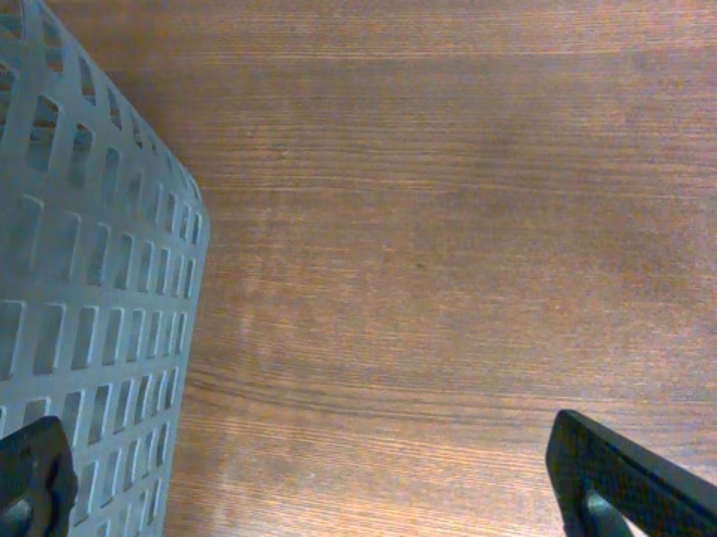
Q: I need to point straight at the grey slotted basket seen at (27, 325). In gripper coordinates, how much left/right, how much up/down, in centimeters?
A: 10.1 cm left, 2.2 cm down.
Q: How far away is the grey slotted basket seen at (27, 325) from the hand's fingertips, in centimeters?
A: 12.8 cm.
